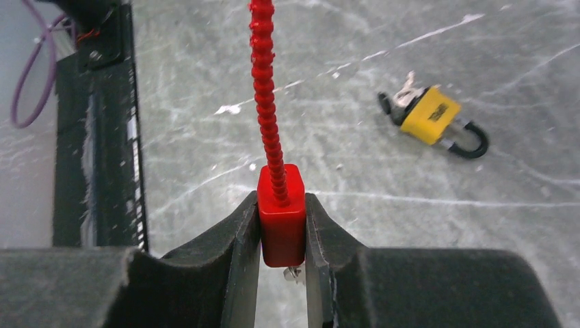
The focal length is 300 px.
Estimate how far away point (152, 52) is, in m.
0.42
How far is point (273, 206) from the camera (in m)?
0.11
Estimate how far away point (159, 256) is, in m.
0.32
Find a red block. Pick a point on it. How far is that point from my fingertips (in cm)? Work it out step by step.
Where the fingertips would meet: pixel (283, 200), depth ≈ 14.9 cm
Red block: pixel (282, 220), depth ≈ 11.1 cm
Forward = object depth - fingertip depth = 11.1 - 14.9 = -3.8 cm
Right of the fingertips ≈ 0.1 cm
Down from the fingertips ≈ 0.3 cm
Total distance = √(forward² + right² + down²) = √((-3.8)² + 0.1² + 0.3²) = 3.8 cm
